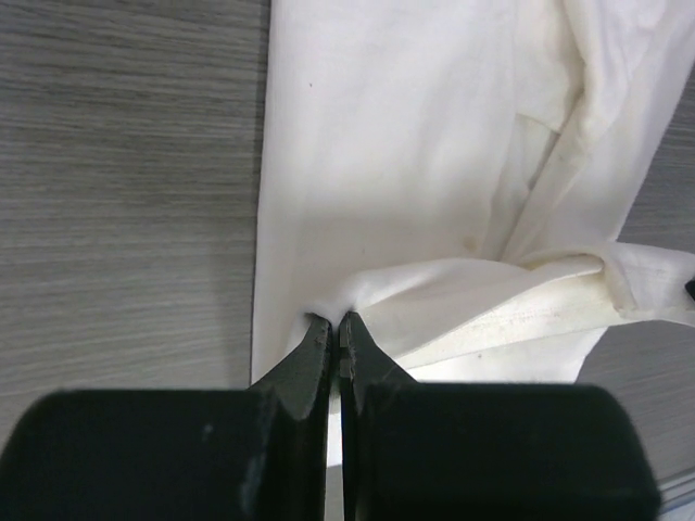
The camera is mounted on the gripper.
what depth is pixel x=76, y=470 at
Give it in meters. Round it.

around 0.03 m

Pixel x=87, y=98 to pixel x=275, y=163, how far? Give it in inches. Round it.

around 3 in

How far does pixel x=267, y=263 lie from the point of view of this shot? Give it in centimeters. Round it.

around 20 cm

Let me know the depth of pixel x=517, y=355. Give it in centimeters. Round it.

around 29 cm

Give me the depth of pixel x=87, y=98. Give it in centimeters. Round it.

around 15 cm

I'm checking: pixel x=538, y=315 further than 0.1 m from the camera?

yes

